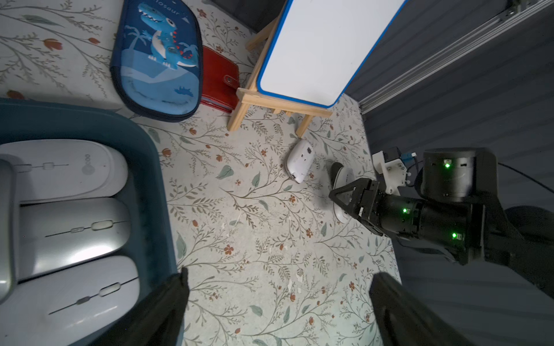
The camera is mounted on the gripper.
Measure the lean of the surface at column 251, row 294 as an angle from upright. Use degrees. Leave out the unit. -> 90
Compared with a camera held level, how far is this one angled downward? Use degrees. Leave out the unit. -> 47
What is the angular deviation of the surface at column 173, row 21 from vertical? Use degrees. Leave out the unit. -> 80
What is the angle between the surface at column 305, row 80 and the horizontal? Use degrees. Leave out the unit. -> 66
